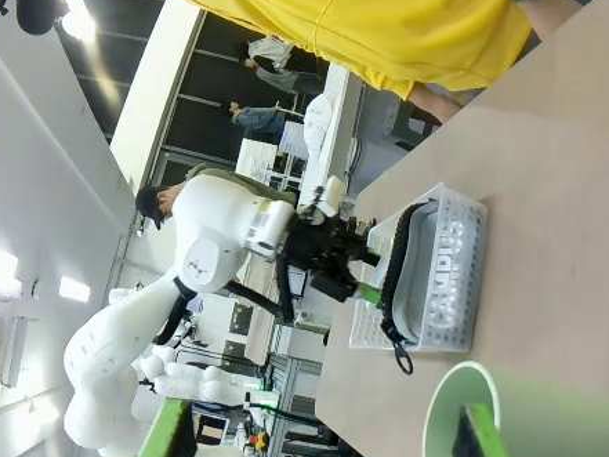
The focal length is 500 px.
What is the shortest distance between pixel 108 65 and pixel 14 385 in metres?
3.911

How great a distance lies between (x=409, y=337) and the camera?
0.573 meters

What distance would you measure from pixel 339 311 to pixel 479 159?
2.219ft

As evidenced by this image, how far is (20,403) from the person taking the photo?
128.28 inches

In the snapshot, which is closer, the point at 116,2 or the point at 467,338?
the point at 467,338

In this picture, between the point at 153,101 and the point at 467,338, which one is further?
the point at 153,101

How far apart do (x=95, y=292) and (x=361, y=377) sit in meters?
4.573

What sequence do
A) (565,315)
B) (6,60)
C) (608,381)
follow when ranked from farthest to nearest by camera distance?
1. (6,60)
2. (565,315)
3. (608,381)

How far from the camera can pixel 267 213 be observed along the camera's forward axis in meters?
0.724

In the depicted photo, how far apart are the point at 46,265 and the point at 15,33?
188.9 cm

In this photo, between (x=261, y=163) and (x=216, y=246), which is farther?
(x=261, y=163)

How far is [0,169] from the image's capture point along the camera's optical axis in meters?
2.551

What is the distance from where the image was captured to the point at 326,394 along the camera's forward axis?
45.08 inches

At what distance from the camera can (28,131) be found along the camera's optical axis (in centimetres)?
280.3

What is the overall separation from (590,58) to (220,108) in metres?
5.939

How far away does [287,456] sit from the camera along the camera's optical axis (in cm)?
243.2

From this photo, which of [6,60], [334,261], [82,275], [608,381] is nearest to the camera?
[608,381]

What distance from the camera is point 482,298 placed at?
0.579 m

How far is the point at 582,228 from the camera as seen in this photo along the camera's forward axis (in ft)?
1.392

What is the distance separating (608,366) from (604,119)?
234 mm

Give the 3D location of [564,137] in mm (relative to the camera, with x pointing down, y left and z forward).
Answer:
(-101, -279, 484)

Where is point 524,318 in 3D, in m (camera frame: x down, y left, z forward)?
(0.092, -0.231, 0.484)

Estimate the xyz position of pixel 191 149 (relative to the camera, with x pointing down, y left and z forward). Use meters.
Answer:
(-0.983, 1.394, 6.027)
